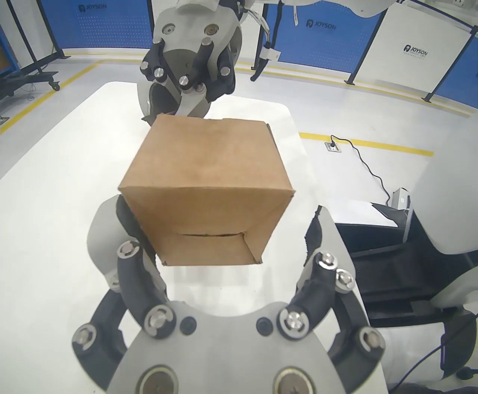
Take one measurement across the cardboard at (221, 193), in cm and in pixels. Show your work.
Physical size ≈ 7.9 cm
Endpoints: (119, 187), (291, 198)
Size in the image = √((291 - 119)² + (198 - 187)²) = 172 px
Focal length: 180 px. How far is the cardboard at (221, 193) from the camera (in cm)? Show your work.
Depth = focal length × physical size / size in the image = 180 × 7.9 / 172 = 8.3 cm
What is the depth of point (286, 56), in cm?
249.6
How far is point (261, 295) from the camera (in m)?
0.222
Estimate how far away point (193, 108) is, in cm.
14.1
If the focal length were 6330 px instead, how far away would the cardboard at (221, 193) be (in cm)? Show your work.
Depth = focal length × physical size / size in the image = 6330 × 7.9 / 172 = 290.7 cm
